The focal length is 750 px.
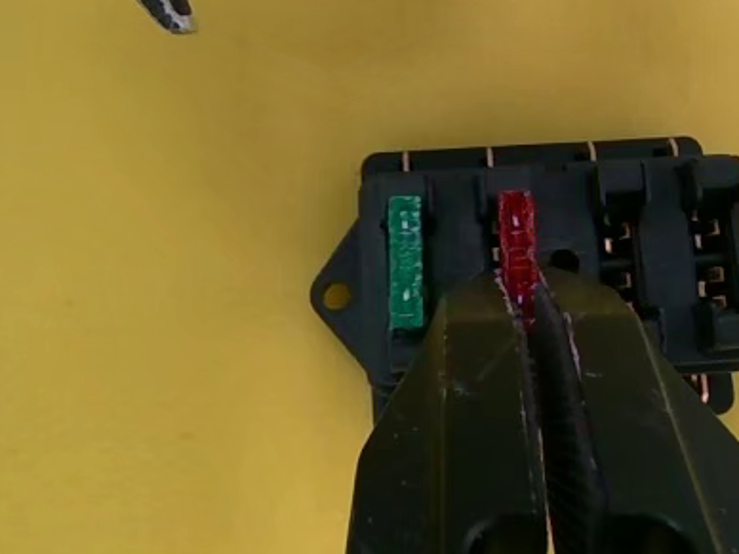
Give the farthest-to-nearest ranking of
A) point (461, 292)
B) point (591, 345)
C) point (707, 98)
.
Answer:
point (707, 98), point (461, 292), point (591, 345)

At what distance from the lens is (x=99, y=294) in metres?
0.142

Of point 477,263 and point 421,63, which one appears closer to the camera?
point 477,263

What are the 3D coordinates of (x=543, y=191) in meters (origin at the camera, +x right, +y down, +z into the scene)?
(0.029, -0.015, 0.124)

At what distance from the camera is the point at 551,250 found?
122mm

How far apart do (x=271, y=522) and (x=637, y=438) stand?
0.086 metres

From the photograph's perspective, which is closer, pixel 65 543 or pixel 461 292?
pixel 461 292

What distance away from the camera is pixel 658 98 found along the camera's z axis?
0.143m

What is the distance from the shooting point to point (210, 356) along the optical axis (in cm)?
13.9

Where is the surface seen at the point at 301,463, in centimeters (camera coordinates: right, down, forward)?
(-1.2, 3.3, 13.5)

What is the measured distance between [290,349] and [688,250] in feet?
0.236

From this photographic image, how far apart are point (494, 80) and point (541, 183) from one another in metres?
0.031

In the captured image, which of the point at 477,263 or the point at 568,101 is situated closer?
the point at 477,263

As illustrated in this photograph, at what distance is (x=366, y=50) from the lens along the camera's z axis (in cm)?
14.7

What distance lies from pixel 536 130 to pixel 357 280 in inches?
1.83

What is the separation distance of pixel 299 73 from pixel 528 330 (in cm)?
7.9

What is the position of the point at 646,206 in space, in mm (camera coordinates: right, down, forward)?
(46, -12, 120)

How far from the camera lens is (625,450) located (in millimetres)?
62

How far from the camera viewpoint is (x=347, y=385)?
13.7 centimetres

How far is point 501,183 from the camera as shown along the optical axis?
0.400 ft

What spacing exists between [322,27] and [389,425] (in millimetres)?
102

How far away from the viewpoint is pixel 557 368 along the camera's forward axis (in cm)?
7.4

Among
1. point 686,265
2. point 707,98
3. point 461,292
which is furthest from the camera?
point 707,98
